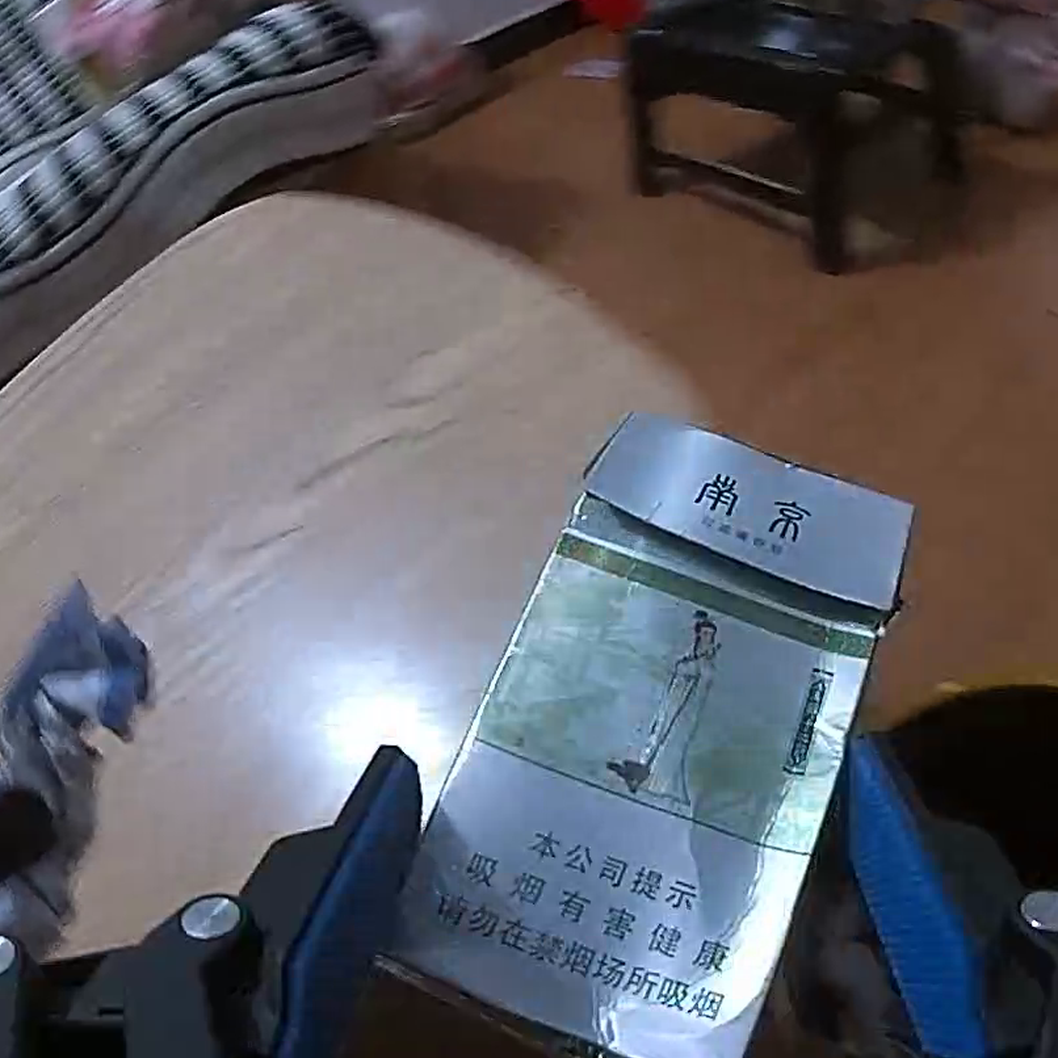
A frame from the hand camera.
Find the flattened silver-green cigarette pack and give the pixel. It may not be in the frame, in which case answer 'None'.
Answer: 672,761
